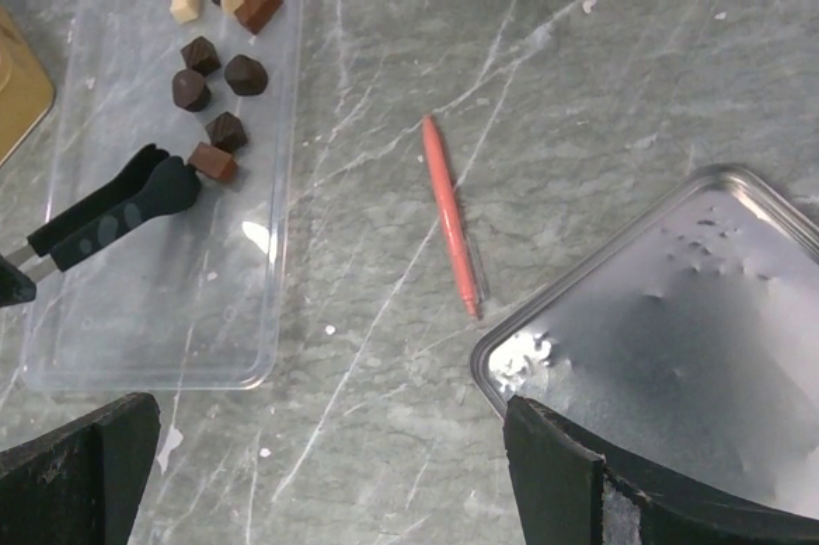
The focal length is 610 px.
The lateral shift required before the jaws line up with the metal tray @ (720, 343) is 19.9 centimeters right.
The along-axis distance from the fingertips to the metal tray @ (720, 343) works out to 12.0 centimeters.
